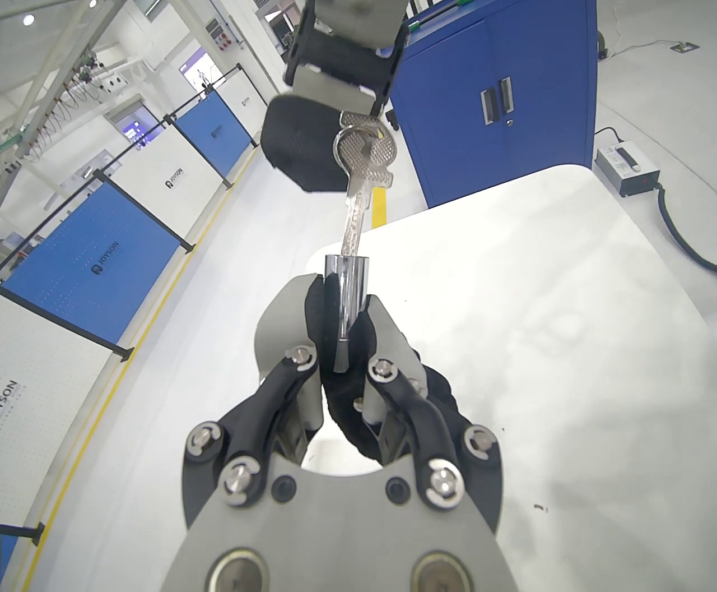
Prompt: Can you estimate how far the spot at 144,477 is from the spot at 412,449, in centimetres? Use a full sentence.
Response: The spot at 412,449 and the spot at 144,477 are 197.9cm apart.

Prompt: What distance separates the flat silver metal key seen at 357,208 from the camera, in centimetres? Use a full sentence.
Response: The depth of the flat silver metal key seen at 357,208 is 11.2cm.

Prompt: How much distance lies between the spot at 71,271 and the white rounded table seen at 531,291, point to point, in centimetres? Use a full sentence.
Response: distance from the spot at 71,271 to the white rounded table seen at 531,291 is roughly 314.2cm

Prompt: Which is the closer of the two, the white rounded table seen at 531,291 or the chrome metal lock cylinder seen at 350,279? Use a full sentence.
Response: Comparing the white rounded table seen at 531,291 and the chrome metal lock cylinder seen at 350,279, the smaller distance from the camera belongs to the chrome metal lock cylinder.

